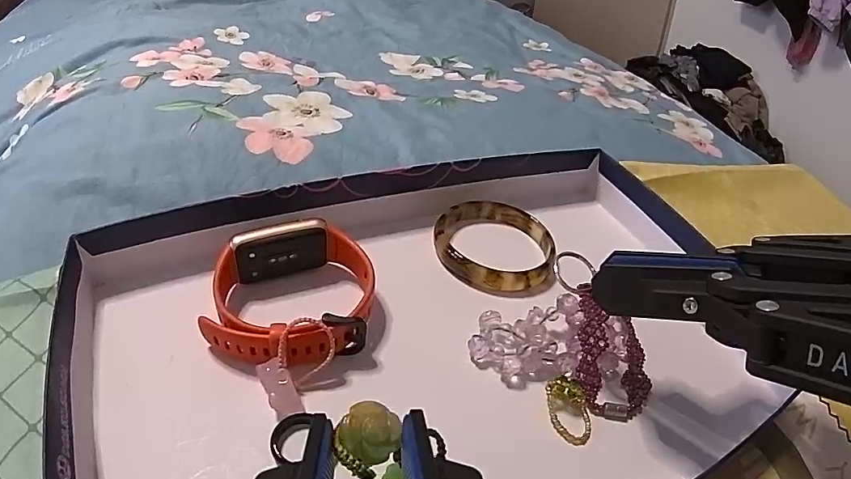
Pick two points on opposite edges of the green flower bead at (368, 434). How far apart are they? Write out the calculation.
True span ≈ 1.5 cm
Edges: (353, 455), (388, 409)
Span in pixels = √((388 − 353)² + (455 − 409)²) = 58 px
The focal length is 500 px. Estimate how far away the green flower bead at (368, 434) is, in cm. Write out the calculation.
Distance from the camera = focal length × true span ÷ span in pixels = 500 × 1.5 ÷ 58 = 12.9 cm
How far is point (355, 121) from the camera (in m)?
0.492
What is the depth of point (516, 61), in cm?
80.8
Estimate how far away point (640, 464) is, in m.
0.161
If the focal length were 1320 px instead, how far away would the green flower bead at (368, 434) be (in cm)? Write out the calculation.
Distance from the camera = focal length × true span ÷ span in pixels = 1320 × 1.5 ÷ 58 = 34.1 cm
